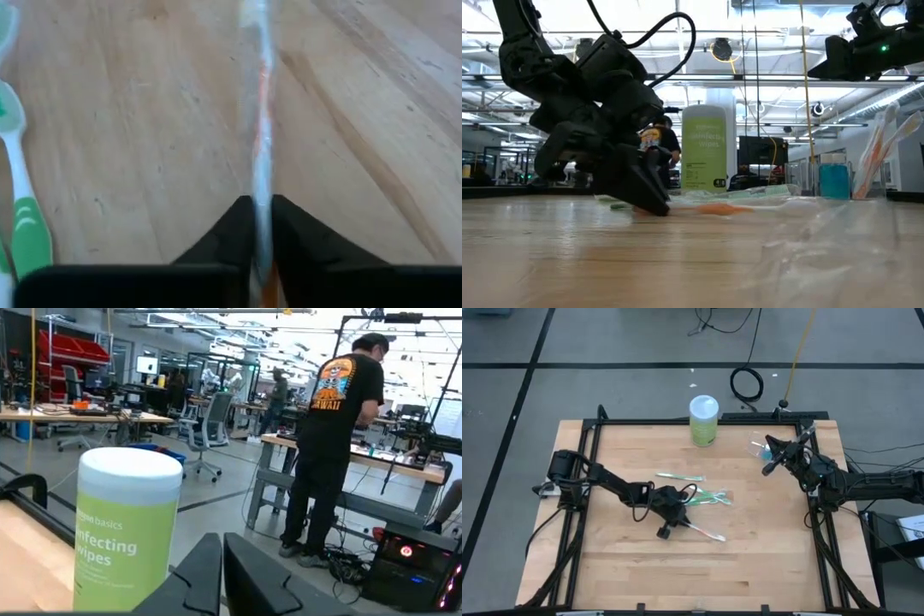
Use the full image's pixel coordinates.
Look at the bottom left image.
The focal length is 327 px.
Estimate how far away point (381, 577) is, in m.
2.015
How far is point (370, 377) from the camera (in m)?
1.841
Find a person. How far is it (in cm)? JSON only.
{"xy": [334, 437], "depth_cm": 196.9}
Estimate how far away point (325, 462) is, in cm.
203.0
